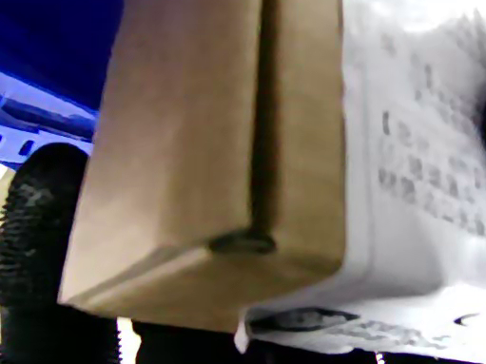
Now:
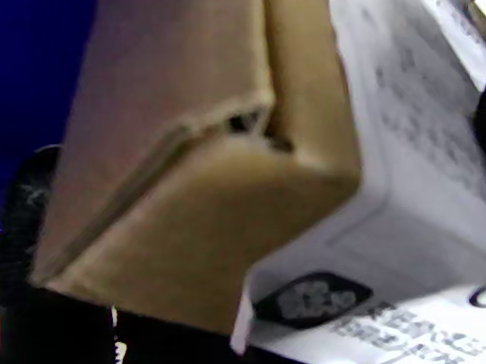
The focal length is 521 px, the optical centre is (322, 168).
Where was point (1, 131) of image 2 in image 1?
out of view
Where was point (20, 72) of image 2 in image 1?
out of view
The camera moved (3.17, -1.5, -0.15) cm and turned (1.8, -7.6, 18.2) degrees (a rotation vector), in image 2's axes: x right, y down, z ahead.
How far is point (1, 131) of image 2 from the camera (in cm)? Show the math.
Match in image 1: out of view, so can't triangulate
Depth ~ 27.1 cm
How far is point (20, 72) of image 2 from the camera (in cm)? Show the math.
Match in image 1: out of view, so can't triangulate
Depth ~ 27.4 cm
